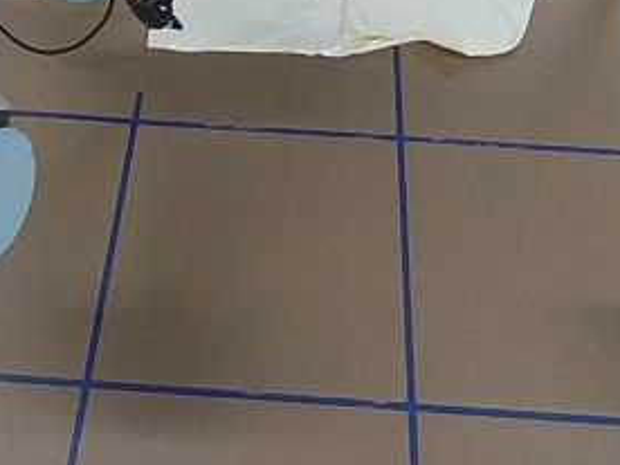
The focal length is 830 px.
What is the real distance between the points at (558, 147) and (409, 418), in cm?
48.2
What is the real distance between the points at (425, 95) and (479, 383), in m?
0.455
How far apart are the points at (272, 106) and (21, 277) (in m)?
0.446
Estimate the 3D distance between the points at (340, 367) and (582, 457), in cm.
29.8
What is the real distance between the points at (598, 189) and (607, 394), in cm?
30.3
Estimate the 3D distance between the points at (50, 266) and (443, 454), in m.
0.552
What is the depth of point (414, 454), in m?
0.975
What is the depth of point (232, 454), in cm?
97.5
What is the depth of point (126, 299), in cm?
108.8
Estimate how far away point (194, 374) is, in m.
1.030
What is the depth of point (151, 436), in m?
0.984
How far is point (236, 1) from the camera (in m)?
1.394
